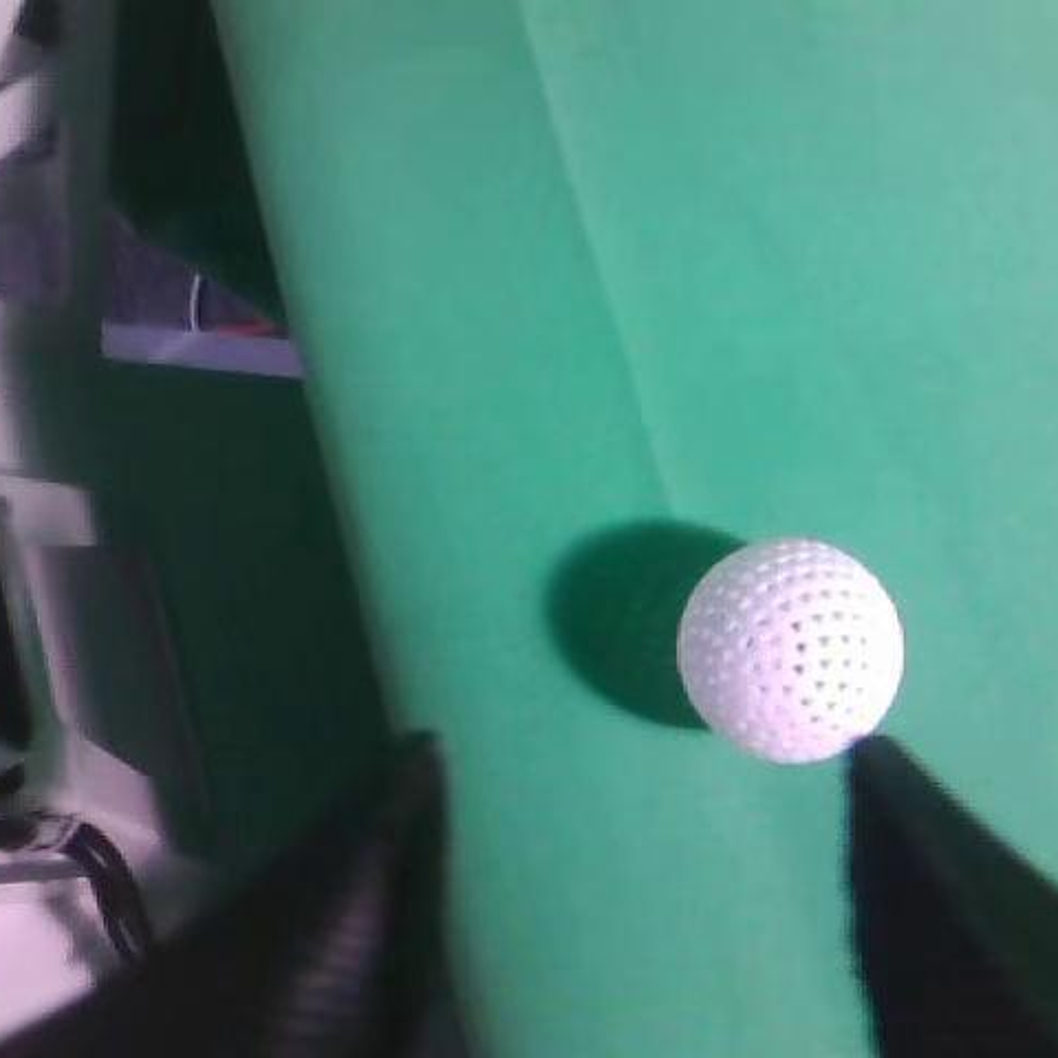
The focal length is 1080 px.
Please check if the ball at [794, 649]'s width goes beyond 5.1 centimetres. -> no
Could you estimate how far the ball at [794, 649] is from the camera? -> The camera is 185 millimetres from the ball at [794, 649].
